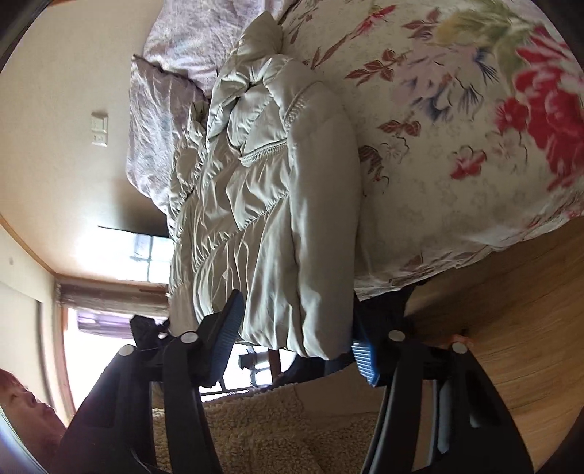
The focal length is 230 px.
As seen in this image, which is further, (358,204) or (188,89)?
(188,89)

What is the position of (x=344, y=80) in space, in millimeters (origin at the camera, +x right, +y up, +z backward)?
(42, 123, -142)

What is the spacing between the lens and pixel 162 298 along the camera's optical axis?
122.81 inches

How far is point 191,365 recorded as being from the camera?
0.212ft

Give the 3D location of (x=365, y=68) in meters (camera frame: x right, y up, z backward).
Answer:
(0.055, 0.124, -0.123)

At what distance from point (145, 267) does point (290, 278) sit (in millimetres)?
3731

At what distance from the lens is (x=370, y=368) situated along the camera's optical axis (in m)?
0.068

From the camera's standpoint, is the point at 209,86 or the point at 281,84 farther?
the point at 209,86

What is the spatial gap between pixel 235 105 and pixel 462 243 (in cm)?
27.3

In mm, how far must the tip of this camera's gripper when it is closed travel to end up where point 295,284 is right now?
25

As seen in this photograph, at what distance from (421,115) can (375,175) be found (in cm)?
4.4

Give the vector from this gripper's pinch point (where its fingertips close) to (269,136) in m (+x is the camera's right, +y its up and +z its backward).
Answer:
(-0.019, 0.119, -0.041)

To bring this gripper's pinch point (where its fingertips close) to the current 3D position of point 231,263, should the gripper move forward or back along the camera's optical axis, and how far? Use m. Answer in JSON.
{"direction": "forward", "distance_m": 0.057}

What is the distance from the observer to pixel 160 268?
10.404 ft

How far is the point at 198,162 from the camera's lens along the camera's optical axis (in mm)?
363

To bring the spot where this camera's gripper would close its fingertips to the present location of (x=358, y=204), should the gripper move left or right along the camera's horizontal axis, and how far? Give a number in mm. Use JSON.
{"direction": "right", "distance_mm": 33}

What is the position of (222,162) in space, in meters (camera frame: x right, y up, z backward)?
(-0.085, 0.093, -0.257)

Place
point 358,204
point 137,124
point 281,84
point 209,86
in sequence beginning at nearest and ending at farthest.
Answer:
point 358,204, point 281,84, point 209,86, point 137,124

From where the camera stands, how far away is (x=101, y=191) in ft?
3.068

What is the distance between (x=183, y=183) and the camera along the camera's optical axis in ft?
1.316

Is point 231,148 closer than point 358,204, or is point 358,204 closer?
point 358,204

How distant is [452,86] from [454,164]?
0.155 ft

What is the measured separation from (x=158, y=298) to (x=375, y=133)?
3.830m

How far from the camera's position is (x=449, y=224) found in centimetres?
7.9

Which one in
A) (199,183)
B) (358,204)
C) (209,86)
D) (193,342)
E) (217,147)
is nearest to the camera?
(193,342)

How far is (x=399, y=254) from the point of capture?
0.097m

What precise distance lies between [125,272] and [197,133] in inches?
137.77
